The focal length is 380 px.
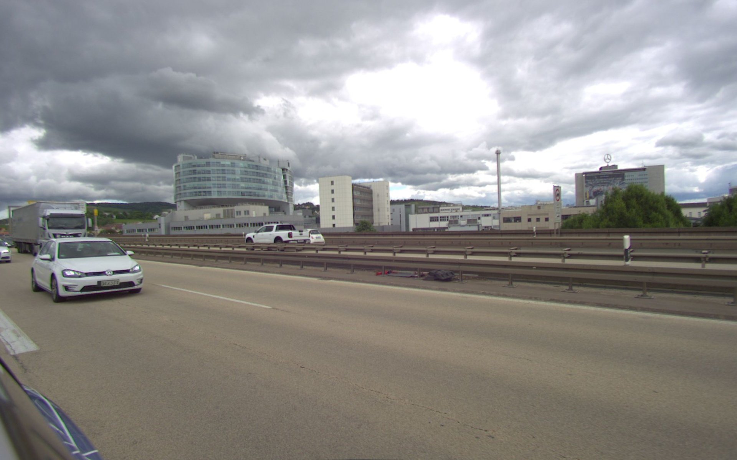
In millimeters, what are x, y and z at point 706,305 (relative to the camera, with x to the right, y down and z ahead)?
(5916, 1280, 6585)

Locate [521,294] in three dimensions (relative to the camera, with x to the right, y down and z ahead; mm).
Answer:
(3431, 1376, 8267)

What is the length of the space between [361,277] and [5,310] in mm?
8218

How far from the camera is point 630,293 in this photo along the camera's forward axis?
304 inches

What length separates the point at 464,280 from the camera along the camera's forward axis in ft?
33.1

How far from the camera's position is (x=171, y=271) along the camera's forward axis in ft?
51.2

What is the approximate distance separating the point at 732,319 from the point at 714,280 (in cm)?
99

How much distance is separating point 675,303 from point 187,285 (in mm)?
11488

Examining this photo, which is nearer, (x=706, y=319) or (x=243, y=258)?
(x=706, y=319)

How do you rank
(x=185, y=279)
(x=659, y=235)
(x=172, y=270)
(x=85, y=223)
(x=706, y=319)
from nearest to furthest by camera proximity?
(x=706, y=319) < (x=185, y=279) < (x=172, y=270) < (x=659, y=235) < (x=85, y=223)

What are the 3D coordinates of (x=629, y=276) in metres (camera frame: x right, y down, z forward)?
(5.18, 0.91, 7.42)

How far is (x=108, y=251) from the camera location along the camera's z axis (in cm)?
1140

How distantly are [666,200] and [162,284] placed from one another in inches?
1277

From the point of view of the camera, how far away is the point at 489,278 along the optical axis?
402 inches

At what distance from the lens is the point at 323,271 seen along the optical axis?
43.7ft

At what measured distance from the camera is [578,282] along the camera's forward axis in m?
8.92

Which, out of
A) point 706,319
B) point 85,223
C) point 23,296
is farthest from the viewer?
point 85,223

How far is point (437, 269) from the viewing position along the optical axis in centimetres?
1085

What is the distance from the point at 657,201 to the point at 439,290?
86.6 ft

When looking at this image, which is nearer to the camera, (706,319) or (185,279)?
(706,319)

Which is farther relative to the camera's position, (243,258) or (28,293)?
(243,258)

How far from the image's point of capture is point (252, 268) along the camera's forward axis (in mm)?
15162

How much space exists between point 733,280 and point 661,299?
3.46 ft
